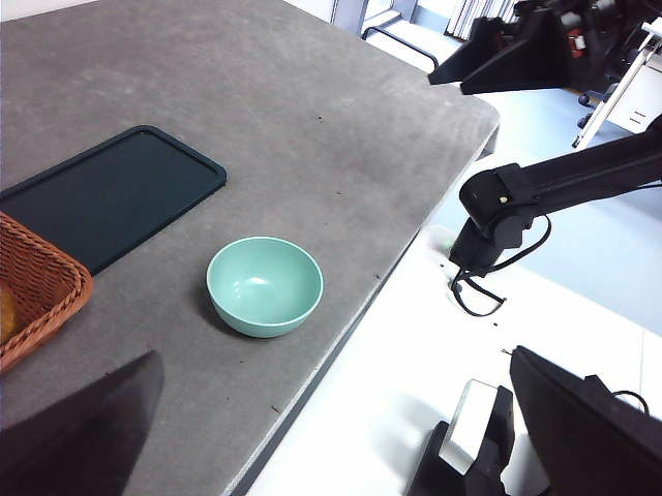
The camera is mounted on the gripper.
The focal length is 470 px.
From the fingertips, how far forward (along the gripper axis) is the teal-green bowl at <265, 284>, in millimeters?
I'd say 400 mm.

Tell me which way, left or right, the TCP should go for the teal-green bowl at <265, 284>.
My answer: left.

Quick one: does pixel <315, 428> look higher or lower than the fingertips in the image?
Pixel <315, 428> is lower in the image.

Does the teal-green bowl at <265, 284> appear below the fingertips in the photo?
No.

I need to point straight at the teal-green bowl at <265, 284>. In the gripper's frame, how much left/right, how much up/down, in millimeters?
Move the gripper 88 mm to the left and 164 mm down.

